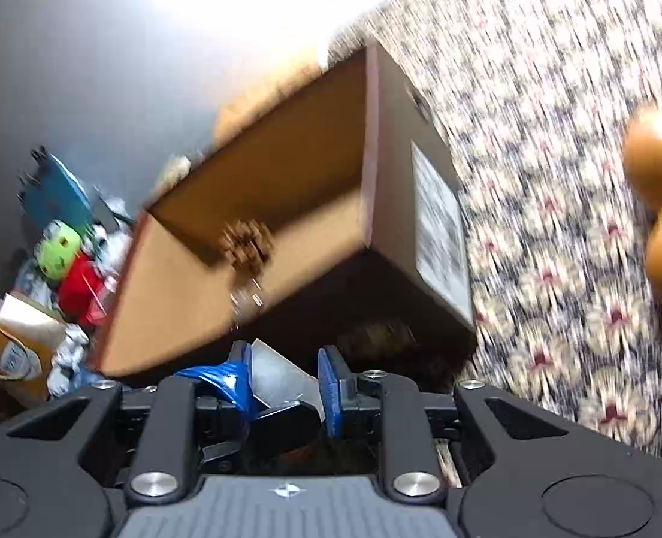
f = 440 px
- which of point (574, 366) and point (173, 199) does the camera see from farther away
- point (173, 199)
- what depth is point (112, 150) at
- 832 mm
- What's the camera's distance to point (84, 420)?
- 70 mm
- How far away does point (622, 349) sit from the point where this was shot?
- 190 mm
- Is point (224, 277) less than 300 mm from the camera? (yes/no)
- no
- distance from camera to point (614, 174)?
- 232 mm
